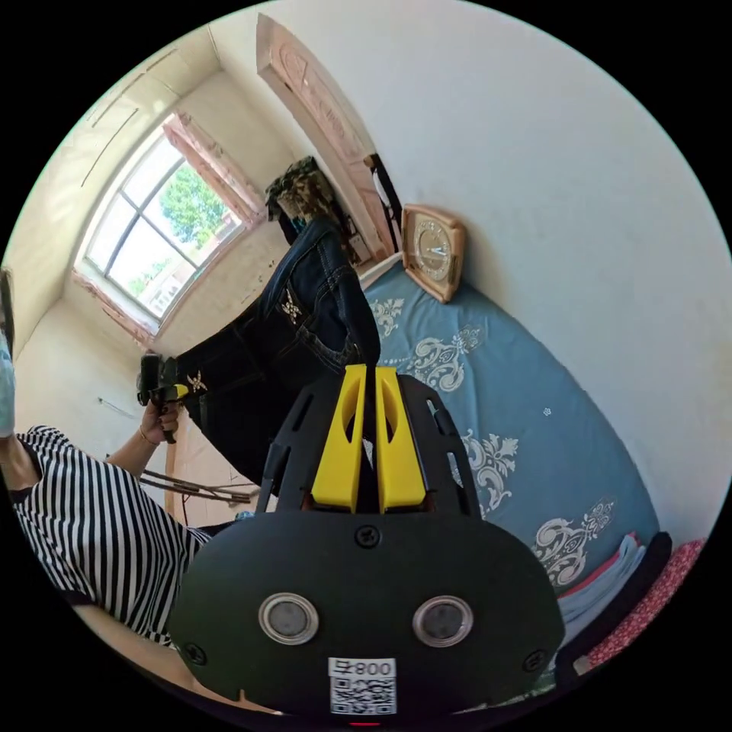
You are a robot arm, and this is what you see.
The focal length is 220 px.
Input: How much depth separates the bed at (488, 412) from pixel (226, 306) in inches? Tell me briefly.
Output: 71.6 inches behind.
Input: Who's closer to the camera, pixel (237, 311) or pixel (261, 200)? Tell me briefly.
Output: Should be pixel (261, 200).
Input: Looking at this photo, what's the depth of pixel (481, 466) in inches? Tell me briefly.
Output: Close to 17.0 inches.
